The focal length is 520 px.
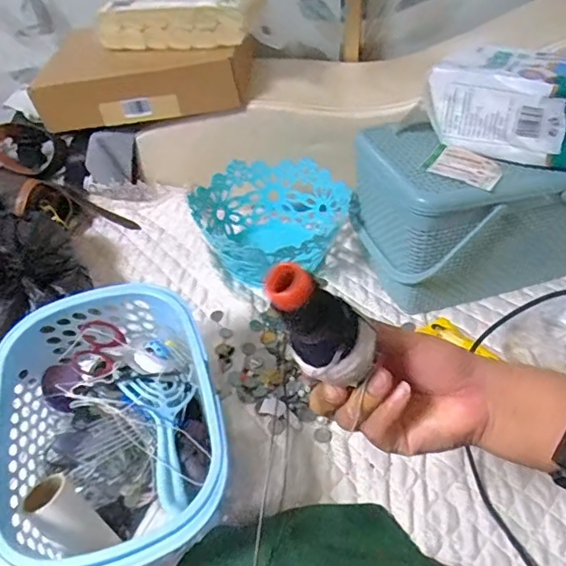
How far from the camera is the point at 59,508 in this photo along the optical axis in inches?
18.28

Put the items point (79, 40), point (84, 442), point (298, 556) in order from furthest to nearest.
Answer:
point (79, 40) → point (84, 442) → point (298, 556)

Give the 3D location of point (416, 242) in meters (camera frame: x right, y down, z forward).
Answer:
(0.165, -0.050, 0.644)

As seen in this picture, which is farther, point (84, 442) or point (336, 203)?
point (336, 203)

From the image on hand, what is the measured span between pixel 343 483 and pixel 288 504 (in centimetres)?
6.3

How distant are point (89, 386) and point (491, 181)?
51.2cm

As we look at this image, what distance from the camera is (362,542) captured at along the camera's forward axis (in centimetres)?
49.8

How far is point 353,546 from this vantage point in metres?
0.490

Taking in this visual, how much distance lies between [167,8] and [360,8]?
401 millimetres

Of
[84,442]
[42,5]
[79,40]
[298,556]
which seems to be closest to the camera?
[298,556]

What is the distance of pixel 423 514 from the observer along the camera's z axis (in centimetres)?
54.5

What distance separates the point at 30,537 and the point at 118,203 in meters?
0.637

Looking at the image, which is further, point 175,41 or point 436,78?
point 175,41

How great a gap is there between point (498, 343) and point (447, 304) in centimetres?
9.4

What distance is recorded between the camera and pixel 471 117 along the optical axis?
0.635 meters

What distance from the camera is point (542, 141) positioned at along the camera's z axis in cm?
60.5

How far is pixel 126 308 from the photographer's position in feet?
1.920

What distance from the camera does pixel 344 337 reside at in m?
0.282

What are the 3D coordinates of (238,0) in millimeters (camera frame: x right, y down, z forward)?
(-70, -442, 812)

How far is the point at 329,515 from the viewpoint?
523 mm

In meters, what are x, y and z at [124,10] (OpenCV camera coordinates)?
(-0.272, -0.467, 0.890)

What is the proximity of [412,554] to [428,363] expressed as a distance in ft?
0.893

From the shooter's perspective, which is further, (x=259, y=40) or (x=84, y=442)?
(x=259, y=40)
